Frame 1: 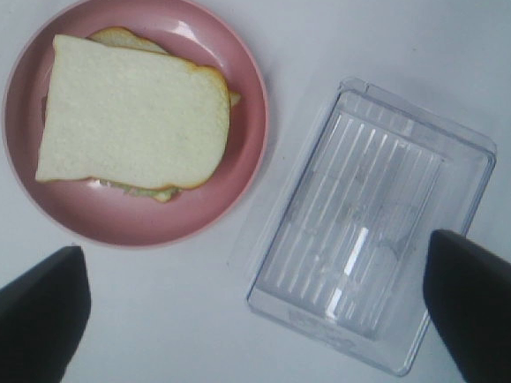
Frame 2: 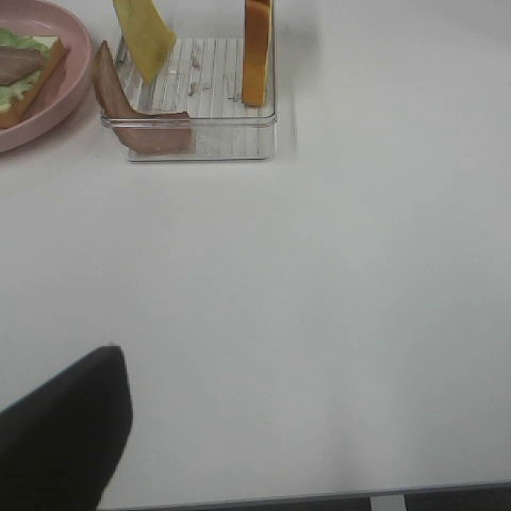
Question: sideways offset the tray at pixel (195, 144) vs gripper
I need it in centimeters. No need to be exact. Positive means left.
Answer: 10

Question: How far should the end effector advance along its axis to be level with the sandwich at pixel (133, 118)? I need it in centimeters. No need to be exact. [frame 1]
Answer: 22

